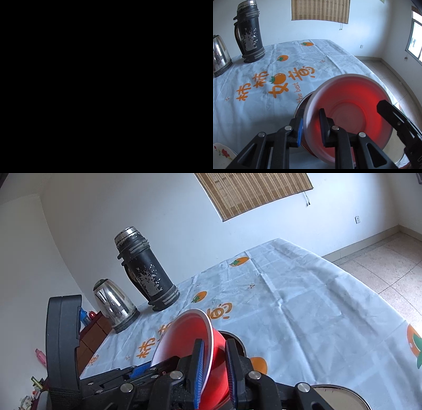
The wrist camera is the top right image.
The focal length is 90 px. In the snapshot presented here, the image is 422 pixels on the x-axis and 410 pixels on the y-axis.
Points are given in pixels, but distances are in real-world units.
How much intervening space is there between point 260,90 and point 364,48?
264.7 cm

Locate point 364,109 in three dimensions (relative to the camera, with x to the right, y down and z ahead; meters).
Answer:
(0.080, 0.041, 0.129)

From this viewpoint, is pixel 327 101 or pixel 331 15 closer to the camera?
pixel 327 101

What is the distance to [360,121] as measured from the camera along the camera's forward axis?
127 millimetres

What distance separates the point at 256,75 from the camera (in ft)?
0.893

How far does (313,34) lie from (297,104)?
5.607 ft

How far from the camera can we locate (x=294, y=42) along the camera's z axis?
538 millimetres

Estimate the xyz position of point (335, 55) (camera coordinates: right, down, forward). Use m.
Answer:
(0.089, -0.144, 0.419)

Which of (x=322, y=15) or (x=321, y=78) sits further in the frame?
(x=322, y=15)

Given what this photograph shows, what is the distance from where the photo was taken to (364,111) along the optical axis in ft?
0.425

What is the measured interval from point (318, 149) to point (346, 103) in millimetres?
87

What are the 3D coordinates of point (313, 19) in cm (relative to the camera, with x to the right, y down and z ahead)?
(-5.6, -126.1, 135.0)

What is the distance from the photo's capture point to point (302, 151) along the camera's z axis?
127 mm

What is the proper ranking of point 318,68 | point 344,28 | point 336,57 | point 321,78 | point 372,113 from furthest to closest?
1. point 344,28
2. point 336,57
3. point 318,68
4. point 321,78
5. point 372,113

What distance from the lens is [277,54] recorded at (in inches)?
15.69

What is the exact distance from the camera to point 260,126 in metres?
0.149

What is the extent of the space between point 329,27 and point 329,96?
6.117 feet

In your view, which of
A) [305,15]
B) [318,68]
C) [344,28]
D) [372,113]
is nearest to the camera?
[372,113]

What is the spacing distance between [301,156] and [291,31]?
1.749 m

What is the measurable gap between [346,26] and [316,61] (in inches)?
73.32

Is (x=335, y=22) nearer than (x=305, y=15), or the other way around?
(x=305, y=15)

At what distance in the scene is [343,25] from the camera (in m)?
1.562

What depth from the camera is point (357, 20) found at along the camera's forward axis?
1512 millimetres
